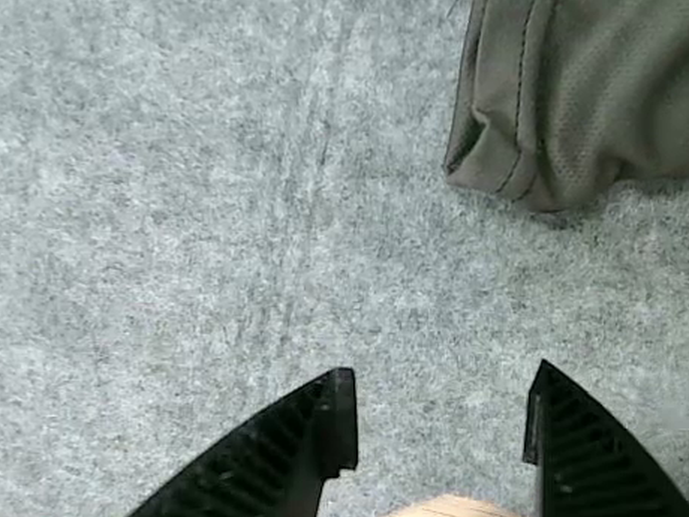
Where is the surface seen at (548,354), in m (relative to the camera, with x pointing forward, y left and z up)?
(0.192, -0.058, -0.027)

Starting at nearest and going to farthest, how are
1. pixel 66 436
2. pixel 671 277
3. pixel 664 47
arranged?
pixel 664 47
pixel 671 277
pixel 66 436

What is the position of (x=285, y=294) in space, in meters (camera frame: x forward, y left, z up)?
(0.199, 0.017, -0.011)

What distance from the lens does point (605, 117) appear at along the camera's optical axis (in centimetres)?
16.1

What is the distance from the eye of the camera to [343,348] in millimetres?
200

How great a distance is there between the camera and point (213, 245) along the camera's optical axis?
0.655ft

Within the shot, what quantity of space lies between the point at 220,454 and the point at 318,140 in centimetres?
10.7

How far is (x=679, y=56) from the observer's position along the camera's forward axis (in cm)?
15.5

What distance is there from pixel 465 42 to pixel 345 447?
0.11 meters

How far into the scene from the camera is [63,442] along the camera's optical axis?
22.0cm

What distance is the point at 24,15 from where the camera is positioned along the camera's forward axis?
0.20m

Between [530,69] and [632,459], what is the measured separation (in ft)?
0.32

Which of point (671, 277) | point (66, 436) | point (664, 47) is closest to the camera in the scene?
point (664, 47)

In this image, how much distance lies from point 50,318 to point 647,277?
175 millimetres

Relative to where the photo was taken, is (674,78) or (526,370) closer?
(674,78)

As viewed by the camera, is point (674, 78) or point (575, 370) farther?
point (575, 370)

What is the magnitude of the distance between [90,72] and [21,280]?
0.07m

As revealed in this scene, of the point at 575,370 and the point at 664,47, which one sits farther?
the point at 575,370

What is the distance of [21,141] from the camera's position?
0.663ft

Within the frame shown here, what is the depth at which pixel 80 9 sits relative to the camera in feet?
0.63

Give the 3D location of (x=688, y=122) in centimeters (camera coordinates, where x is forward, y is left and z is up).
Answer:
(16.0, -8.2, 3.2)

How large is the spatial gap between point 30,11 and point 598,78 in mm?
152

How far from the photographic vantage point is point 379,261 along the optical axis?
19.3 cm
